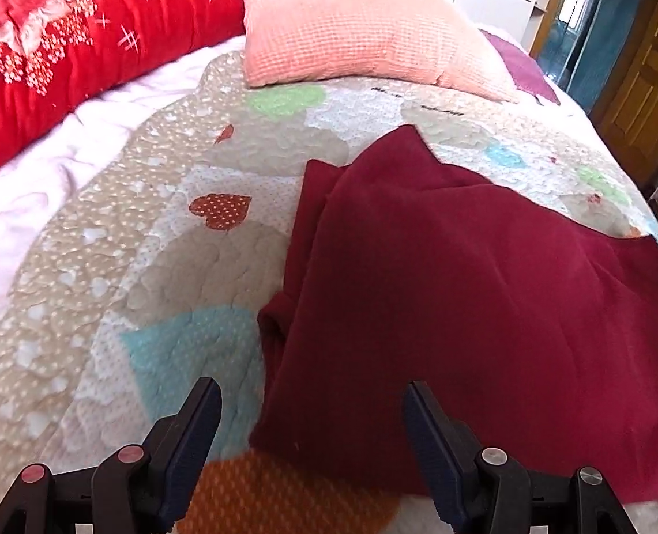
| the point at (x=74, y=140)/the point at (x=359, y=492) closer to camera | point at (x=359, y=492) |
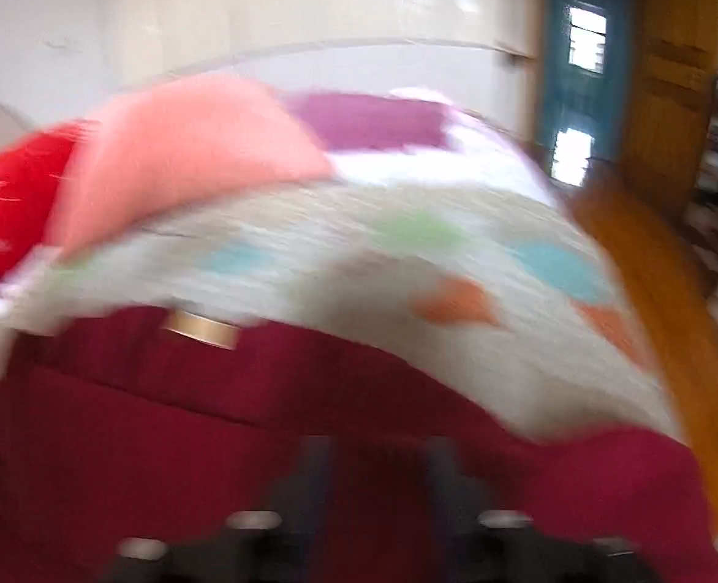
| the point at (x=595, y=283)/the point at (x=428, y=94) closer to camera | point at (x=595, y=283) |
